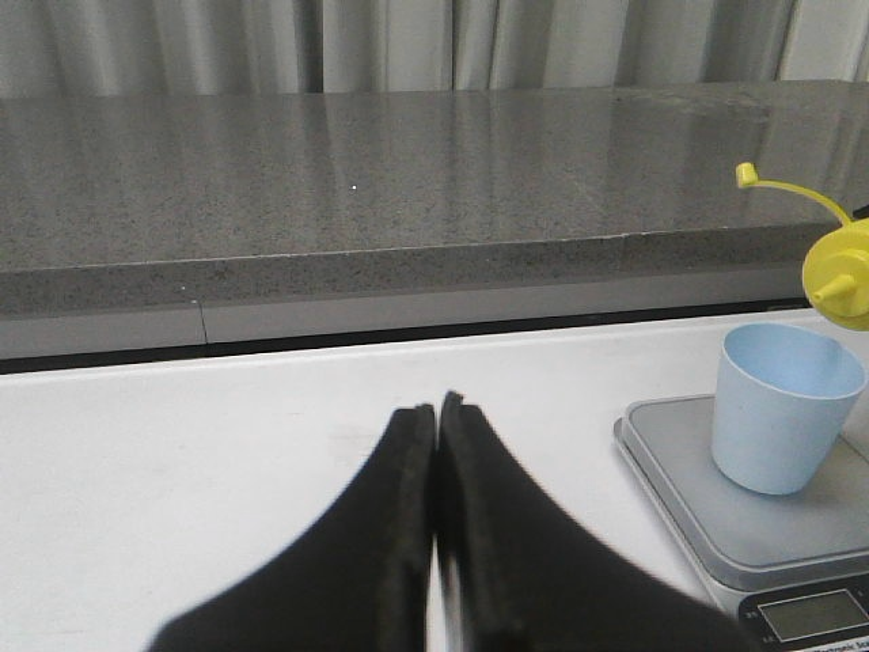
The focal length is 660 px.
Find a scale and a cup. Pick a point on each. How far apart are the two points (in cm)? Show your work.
Scale: pixel (761, 503), depth ≈ 39.3 cm
Cup: pixel (782, 424), depth ≈ 36.1 cm
Gap across the image ≈ 5.2 cm
Depth gap = 39.3 - 36.1 = 3.2 cm
Straight-line distance = sqrt(gap across the image^2 + depth gap^2) = sqrt(5.2^2 + 3.2^2) = 6.1 cm
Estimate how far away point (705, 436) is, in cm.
44.4
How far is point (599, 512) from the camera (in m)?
0.43
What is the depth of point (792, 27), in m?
1.17
